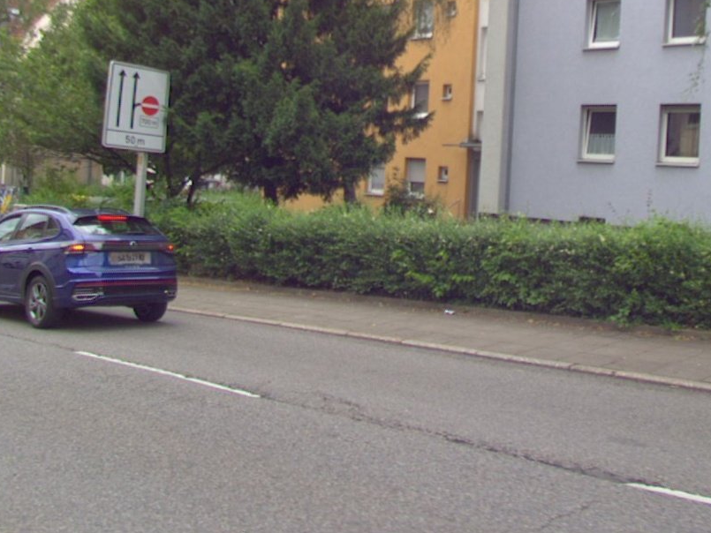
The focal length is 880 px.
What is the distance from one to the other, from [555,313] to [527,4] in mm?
13057

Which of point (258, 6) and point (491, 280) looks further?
point (258, 6)

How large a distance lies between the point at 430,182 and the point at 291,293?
15391 mm

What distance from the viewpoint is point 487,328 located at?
11.7 meters

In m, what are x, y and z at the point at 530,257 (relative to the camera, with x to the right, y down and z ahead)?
(2.30, -0.12, 11.52)

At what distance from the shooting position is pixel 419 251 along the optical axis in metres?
12.9

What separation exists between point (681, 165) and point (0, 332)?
14.9 meters

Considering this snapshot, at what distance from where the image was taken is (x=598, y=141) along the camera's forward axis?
21.6 m

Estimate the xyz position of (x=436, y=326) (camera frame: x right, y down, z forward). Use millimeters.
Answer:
(1104, 784, 11900)

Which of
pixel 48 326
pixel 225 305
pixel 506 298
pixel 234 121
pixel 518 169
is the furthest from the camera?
pixel 518 169

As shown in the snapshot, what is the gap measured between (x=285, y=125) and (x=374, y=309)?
14.0 feet

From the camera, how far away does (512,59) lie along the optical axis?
22.6 m

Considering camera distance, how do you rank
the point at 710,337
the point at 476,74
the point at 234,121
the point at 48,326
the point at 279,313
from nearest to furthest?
the point at 710,337, the point at 48,326, the point at 279,313, the point at 234,121, the point at 476,74

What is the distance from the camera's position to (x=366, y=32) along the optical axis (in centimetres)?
1783

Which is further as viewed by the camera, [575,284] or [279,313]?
[279,313]

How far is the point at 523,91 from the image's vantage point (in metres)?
22.5

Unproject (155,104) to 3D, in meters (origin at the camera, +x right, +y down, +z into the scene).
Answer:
(-3.97, -3.13, 17.50)

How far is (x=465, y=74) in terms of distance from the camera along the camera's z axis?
94.3ft

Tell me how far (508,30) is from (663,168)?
5705mm

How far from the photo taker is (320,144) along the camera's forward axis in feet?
56.0

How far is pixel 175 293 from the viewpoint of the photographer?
11757 millimetres

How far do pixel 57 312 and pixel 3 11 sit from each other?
1975 cm
